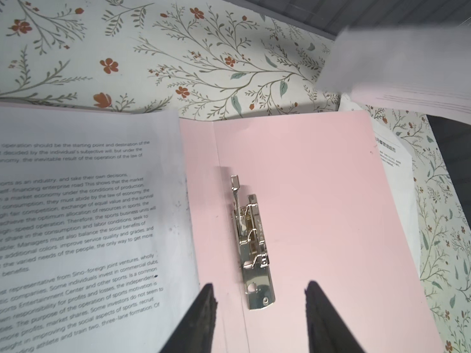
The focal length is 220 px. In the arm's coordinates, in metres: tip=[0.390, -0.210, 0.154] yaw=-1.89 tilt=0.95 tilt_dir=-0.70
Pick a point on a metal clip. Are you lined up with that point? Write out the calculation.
Metal clip: pixel (245, 215)
Spot straight below the gripper: (194, 281)
Gap right in the image ≈ 0.049 m
Gap up in the image ≈ 0.060 m
Image right, in the arm's axes = (cos(yaw), sin(yaw)) = (cos(-1.89), sin(-1.89)) = (-0.314, -0.949)
Image up, in the arm's axes = (-sin(yaw), cos(yaw)) = (0.949, -0.314)
Move = gap right * image right + gap up * image up = 0.049 * (-0.314, -0.949) + 0.060 * (0.949, -0.314) = (0.042, -0.065) m
Target = tip + move = (0.390, -0.210) + (0.042, -0.065) = (0.432, -0.275) m
Length of the move = sqrt(0.042^2 + (-0.065)^2) = 0.077 m
Lined up (within 0.02 m)? 0.077 >= 0.02, so no
